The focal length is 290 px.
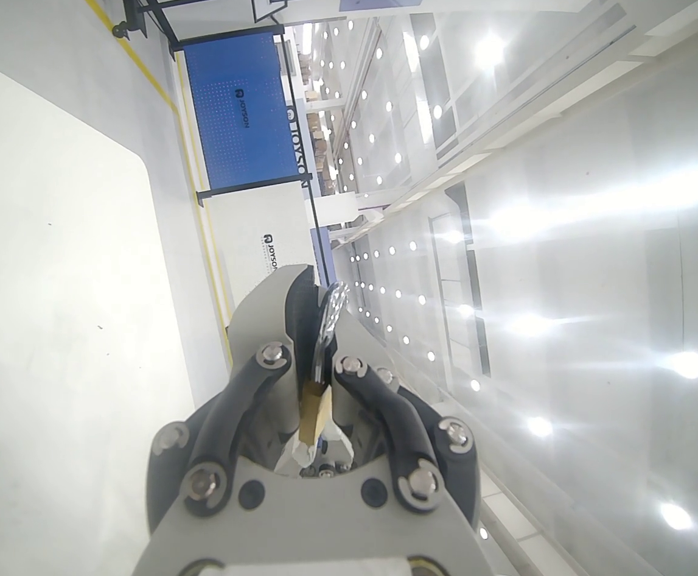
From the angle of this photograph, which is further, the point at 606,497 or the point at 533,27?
the point at 606,497

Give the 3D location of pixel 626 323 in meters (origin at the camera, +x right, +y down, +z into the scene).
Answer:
(3.353, 0.429, 3.569)

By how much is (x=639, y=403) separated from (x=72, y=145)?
17.495ft

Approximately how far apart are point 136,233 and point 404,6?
3.53m

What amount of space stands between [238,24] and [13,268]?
11.633 ft

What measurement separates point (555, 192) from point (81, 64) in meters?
5.02

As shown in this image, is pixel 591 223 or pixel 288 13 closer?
pixel 288 13

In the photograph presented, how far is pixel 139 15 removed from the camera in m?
1.78

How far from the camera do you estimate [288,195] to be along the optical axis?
294.4 centimetres

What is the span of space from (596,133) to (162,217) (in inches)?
183.80

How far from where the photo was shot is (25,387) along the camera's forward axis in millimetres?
223

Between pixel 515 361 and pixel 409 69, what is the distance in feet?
19.32

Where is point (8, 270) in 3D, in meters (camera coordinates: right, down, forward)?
(-0.312, -0.017, 0.224)

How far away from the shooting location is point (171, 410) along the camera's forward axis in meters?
0.50

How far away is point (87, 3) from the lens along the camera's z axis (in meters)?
1.35

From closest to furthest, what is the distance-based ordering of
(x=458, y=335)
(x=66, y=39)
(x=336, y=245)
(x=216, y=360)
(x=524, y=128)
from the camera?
1. (x=66, y=39)
2. (x=216, y=360)
3. (x=524, y=128)
4. (x=458, y=335)
5. (x=336, y=245)

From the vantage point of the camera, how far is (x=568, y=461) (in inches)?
185.73

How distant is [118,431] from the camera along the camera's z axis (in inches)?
13.42

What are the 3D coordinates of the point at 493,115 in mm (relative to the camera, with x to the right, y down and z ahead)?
(2129, -2525, 4376)

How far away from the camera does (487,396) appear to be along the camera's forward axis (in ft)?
20.42

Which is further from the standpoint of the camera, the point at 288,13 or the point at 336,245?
the point at 336,245

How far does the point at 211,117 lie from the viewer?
9.060ft

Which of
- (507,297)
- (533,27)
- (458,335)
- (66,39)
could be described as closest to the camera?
(66,39)
